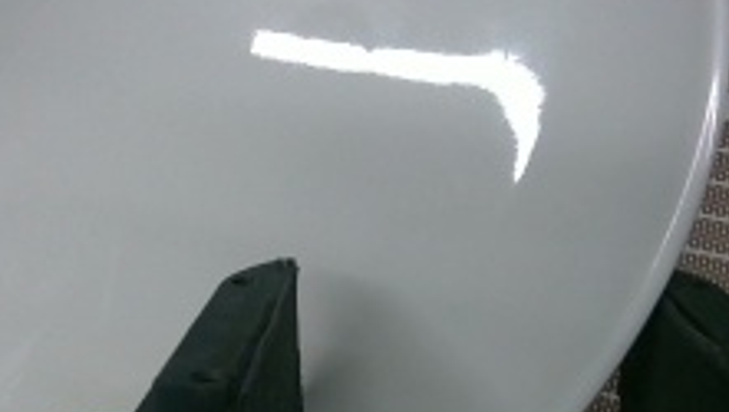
**Question:** I want to know how far the plate at (196, 120) is from the camera.
(1) 126mm
(2) 212mm
**Answer:** (1) 126mm

**Question:** I want to know how far the spot at pixel (717, 331) is from the camera.
(1) 73mm
(2) 35mm
**Answer:** (1) 73mm

**Question:** I want to know how far the spot at pixel (189, 337) is from the camera.
(1) 35mm
(2) 76mm
**Answer:** (2) 76mm

**Question:** I want to know how far the spot at pixel (364, 176) is from the camera.
(1) 154mm
(2) 67mm
(3) 102mm
(4) 44mm
**Answer:** (3) 102mm

